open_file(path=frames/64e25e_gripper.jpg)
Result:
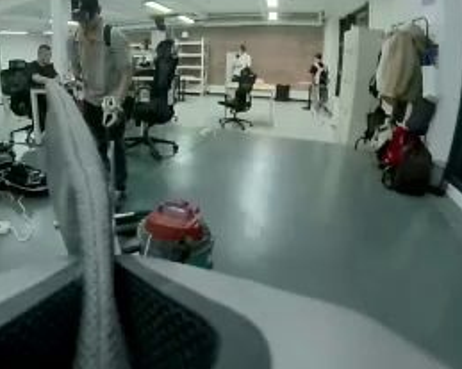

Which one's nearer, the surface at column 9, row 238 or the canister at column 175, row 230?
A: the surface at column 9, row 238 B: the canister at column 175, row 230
B

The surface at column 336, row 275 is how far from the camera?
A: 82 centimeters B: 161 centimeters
B

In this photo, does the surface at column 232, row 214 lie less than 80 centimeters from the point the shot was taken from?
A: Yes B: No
B

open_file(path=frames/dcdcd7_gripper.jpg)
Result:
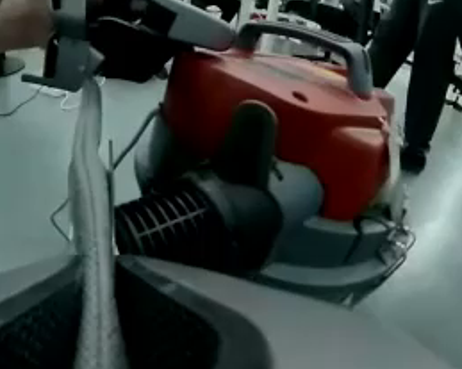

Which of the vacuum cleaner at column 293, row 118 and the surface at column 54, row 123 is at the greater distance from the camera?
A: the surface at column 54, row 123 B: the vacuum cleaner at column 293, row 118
A

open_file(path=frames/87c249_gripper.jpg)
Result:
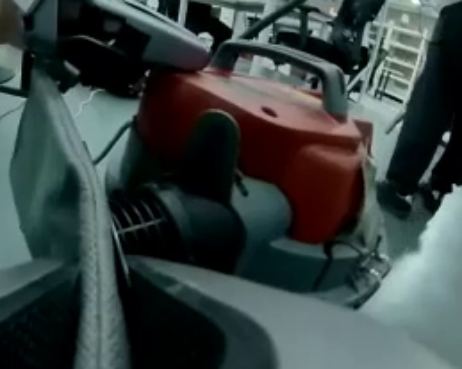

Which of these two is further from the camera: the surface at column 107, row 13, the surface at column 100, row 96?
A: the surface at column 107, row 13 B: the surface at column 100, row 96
B

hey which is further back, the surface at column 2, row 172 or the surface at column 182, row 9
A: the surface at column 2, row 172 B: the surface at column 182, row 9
B

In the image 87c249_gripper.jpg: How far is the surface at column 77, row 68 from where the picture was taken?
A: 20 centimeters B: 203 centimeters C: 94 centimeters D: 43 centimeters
A

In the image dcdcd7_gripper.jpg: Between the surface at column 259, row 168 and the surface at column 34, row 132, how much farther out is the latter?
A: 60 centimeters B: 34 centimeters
A

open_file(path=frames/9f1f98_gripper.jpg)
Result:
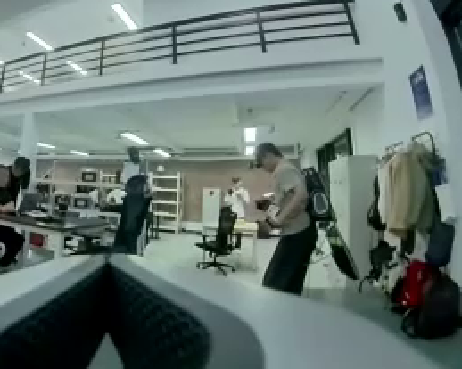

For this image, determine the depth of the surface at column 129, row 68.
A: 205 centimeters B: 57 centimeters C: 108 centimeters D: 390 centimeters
D

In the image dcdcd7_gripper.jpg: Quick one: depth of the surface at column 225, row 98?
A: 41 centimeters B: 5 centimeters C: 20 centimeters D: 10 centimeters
C

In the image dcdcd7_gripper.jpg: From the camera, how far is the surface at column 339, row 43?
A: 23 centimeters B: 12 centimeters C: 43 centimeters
A

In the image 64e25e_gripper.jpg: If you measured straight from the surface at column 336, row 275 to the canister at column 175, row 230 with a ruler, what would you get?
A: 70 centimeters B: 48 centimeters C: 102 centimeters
C

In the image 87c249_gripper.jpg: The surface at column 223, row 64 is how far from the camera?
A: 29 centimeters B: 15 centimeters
A

